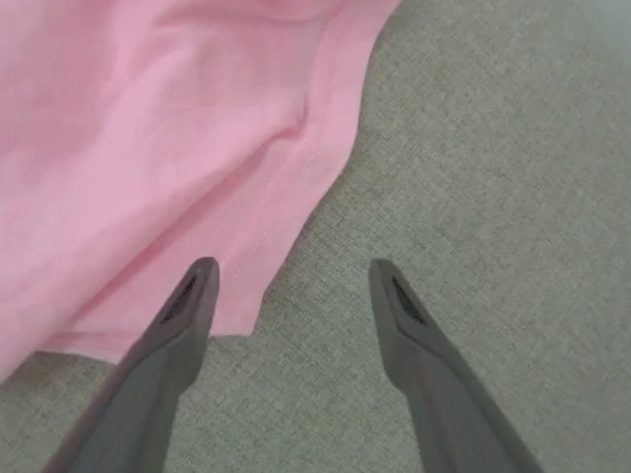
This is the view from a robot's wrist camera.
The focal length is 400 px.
Determine whether point (564, 208) is positioned farther from the camera than point (115, 198). Reply YES or NO. -> YES.
Which is nearer to us in this shot, point (22, 220) or point (576, 95)? -> Point (22, 220) is the nearer one.
How far does point (539, 265) lie from the point of view of this shot? -> The depth is 7.5 inches.
Work out how far point (401, 117) is from point (453, 34). -> ~1.9 inches
Along the viewing direction, how far away is point (401, 117)? -> That's 6.7 inches.
